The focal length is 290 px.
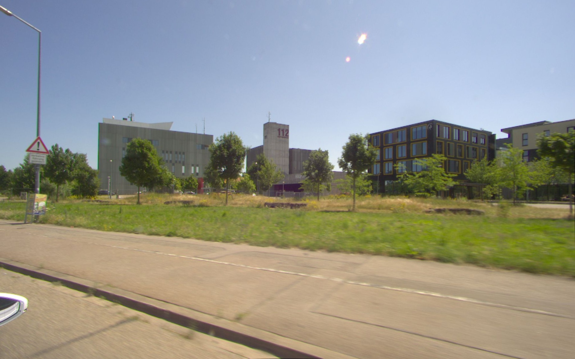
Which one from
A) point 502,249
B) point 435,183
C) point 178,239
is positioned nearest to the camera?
point 502,249

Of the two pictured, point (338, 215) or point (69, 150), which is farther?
point (69, 150)

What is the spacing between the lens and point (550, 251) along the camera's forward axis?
6.37 metres

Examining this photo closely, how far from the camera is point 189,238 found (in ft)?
28.6

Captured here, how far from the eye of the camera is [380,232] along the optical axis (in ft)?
28.0

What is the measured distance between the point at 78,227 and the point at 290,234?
856 cm

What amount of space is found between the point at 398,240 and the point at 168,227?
7.86 m

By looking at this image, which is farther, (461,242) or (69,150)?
(69,150)

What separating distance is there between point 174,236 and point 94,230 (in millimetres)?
3736

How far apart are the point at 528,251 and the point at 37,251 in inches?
429

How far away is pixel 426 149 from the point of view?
201ft

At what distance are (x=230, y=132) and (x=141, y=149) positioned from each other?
11814 mm

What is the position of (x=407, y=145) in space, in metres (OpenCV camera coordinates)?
(26.39, -8.43, 64.88)

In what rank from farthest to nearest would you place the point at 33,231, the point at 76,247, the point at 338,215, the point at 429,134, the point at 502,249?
the point at 429,134 > the point at 338,215 > the point at 33,231 > the point at 76,247 > the point at 502,249

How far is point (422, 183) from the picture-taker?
36969 millimetres

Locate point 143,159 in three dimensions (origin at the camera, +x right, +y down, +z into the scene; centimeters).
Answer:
(-1577, -266, 3223)

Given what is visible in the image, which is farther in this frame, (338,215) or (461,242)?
(338,215)

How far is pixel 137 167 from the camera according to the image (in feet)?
102

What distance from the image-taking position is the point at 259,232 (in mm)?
9162

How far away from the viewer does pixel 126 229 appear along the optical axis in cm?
1030

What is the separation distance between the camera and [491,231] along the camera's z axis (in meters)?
10.1

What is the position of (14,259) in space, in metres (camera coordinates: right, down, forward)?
(-5.60, 1.46, 6.02)

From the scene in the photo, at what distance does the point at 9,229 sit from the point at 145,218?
471 centimetres
